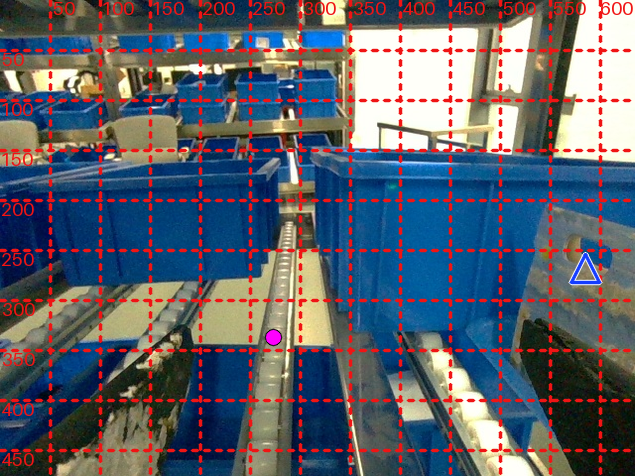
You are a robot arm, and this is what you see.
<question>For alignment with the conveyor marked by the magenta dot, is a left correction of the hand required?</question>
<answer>yes</answer>
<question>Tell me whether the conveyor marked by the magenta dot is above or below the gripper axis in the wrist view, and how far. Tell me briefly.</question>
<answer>Should be 25.6cm down.</answer>
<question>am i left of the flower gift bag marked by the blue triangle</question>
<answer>yes</answer>
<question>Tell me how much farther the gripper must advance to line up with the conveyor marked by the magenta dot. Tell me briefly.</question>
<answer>Close to 26.9cm.</answer>
